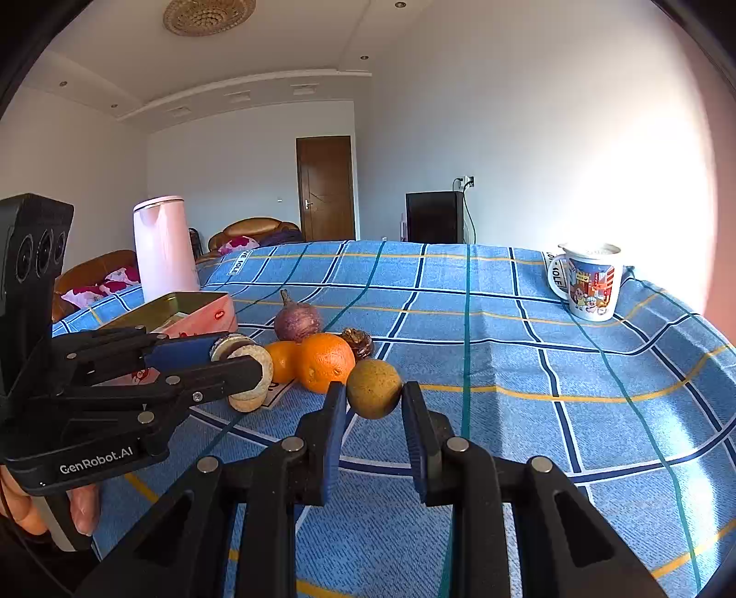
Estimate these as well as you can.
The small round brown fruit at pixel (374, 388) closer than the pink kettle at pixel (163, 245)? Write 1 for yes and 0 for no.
1

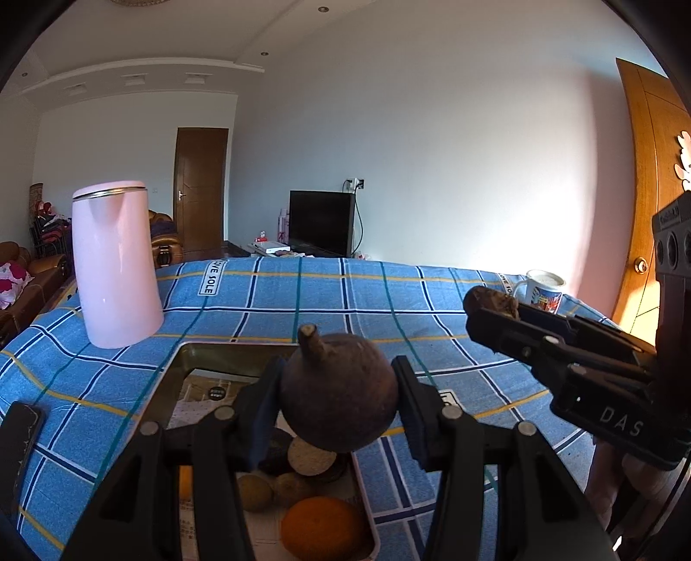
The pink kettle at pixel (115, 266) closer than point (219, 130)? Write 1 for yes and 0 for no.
1

